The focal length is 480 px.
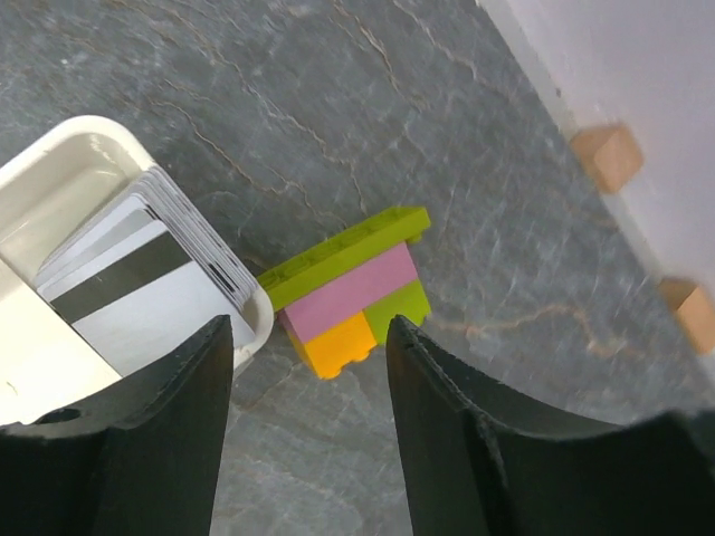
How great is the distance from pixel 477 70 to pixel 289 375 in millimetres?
191

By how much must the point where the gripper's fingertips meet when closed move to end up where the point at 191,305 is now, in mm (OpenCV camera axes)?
(-43, -4, 16)

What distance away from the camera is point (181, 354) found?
107mm

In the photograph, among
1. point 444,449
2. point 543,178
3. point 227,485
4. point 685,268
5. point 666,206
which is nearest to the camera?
point 444,449

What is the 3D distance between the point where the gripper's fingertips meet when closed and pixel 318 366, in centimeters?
7.4

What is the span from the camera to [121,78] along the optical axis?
0.20 meters

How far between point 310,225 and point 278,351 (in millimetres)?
65

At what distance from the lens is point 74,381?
0.665ft

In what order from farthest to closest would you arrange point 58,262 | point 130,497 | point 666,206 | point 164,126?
point 666,206, point 164,126, point 58,262, point 130,497

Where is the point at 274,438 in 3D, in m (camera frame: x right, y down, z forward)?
(-0.043, 0.088, 0.246)

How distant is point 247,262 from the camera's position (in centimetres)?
23.0

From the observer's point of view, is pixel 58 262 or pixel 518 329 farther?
pixel 518 329

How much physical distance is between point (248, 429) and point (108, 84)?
0.17 meters

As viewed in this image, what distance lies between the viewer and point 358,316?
221 mm

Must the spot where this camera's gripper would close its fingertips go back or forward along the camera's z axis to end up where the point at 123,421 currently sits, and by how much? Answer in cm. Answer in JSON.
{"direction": "back", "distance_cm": 8.1}

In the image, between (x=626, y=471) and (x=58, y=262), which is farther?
(x=58, y=262)

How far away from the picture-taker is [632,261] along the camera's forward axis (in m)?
0.33

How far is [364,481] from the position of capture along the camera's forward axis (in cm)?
27.1

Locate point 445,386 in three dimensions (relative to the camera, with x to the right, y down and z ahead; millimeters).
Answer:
(16, 22, 91)

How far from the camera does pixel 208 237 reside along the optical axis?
155mm

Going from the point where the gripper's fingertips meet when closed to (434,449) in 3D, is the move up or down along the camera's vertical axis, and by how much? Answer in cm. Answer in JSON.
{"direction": "down", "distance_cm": 1.7}

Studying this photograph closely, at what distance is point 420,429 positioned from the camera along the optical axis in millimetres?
104

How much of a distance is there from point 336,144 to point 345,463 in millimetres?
171

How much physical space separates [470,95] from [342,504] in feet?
0.77

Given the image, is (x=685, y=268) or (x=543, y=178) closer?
(x=543, y=178)

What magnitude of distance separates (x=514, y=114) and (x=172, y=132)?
18.7 cm

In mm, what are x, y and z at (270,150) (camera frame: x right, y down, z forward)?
(-42, -56, 228)
